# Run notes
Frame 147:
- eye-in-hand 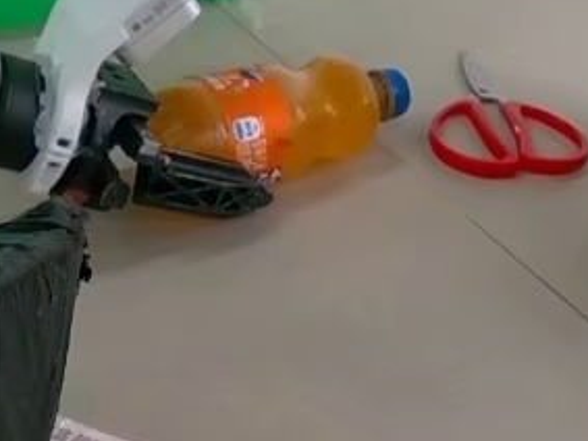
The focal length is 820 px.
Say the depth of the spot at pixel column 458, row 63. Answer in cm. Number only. 57.2
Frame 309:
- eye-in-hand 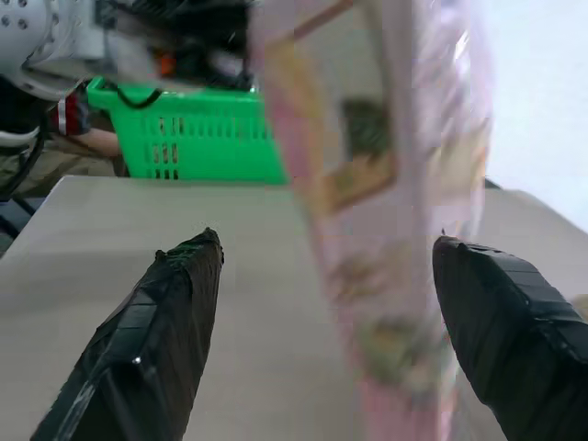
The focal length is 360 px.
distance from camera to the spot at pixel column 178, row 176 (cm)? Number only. 55.3
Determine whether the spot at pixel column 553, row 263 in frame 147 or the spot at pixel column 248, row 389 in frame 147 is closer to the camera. spot at pixel column 248, row 389 in frame 147
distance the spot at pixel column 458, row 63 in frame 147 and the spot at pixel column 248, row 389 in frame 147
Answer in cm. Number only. 33.6
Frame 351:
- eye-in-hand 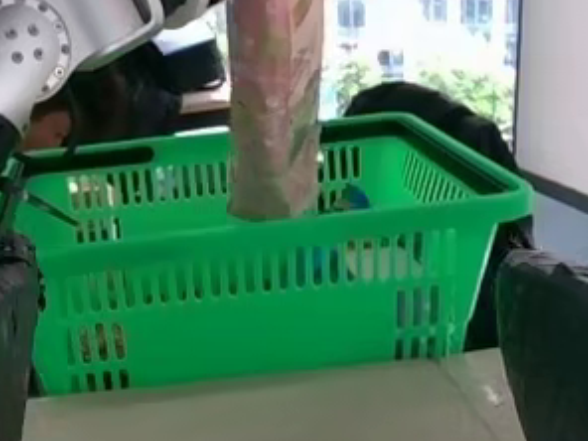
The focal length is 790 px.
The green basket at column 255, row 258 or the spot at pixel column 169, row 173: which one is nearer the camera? green basket at column 255, row 258
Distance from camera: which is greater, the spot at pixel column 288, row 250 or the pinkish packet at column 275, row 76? spot at pixel column 288, row 250
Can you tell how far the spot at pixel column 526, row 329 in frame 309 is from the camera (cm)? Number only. 6.2
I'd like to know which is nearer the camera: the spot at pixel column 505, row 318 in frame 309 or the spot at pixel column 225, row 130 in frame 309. spot at pixel column 505, row 318 in frame 309
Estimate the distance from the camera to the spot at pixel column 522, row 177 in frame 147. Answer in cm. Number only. 45.5
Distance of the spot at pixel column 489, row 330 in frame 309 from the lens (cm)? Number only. 7.1
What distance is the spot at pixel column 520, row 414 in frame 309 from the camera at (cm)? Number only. 6.4
